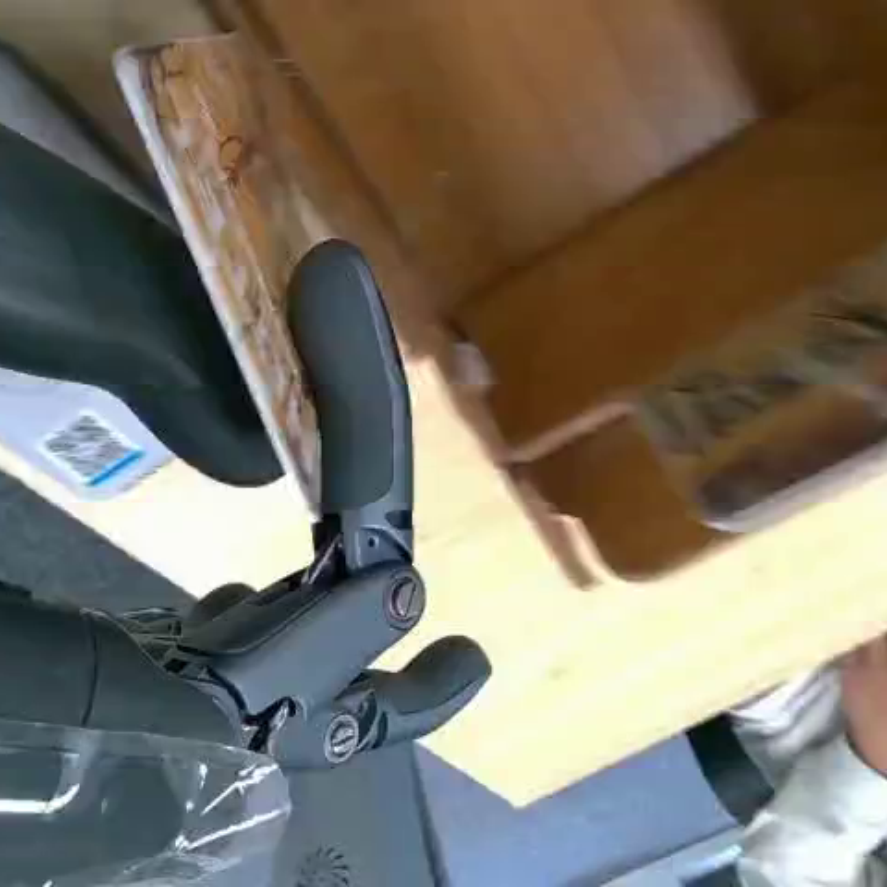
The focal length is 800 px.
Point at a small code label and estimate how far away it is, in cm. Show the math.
Pixel: (87, 444)
Edge pixels: (64, 427), (119, 472)
Span in the image = sqrt((119 - 64)^2 + (472 - 427)^2) = 71 px
True span ≈ 2.4 cm
Depth = focal length * true span / span in the image = 800 * 2.4 / 71 = 27.0 cm
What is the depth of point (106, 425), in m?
0.248
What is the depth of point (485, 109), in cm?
17.8
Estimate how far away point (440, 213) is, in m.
0.186
